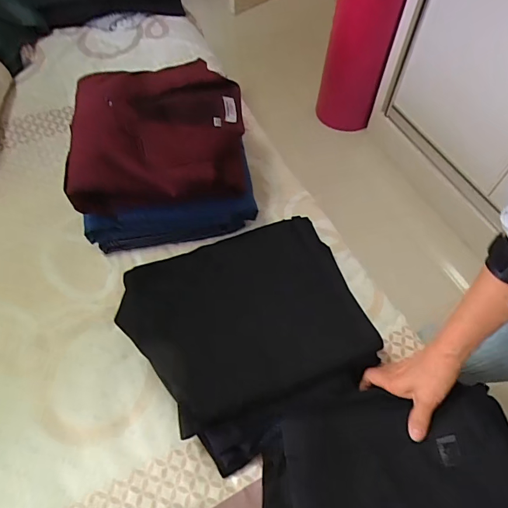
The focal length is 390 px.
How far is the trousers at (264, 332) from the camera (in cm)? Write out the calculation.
Edge pixels: (134, 267), (248, 464)
Actual span ≈ 31.9 cm
Apparent span = sqrt((248 - 134)^2 + (464 - 267)^2) = 228 px
Distance = focal length * actual span / apparent span = 390 * 31.9 / 228 = 54.6 cm
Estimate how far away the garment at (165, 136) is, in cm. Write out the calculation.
Edge pixels: (70, 129), (244, 129)
Actual span ≈ 27.9 cm
Apparent span = 244 - 70 = 174 px
Distance = focal length * actual span / apparent span = 390 * 27.9 / 174 = 62.5 cm
